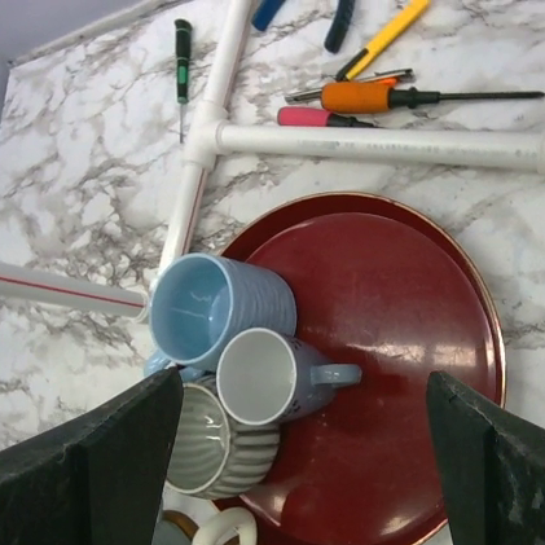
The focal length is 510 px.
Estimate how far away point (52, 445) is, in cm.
9.0
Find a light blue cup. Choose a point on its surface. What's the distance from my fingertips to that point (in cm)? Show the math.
Where the fingertips would meet: pixel (301, 380), depth ≈ 14.9 cm
Light blue cup: pixel (209, 298), depth ≈ 48.0 cm
Ahead = object depth − fingertip depth = 48.0 − 14.9 = 33.1 cm
Right of the fingertips ≈ -10.0 cm
Down from the fingertips ≈ -3.4 cm
Total distance = √(ahead² + right² + down²) = √(33.1² + (-10.0)² + (-3.4)²) = 34.7 cm
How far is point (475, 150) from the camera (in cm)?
37.7
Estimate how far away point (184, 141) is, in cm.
56.6
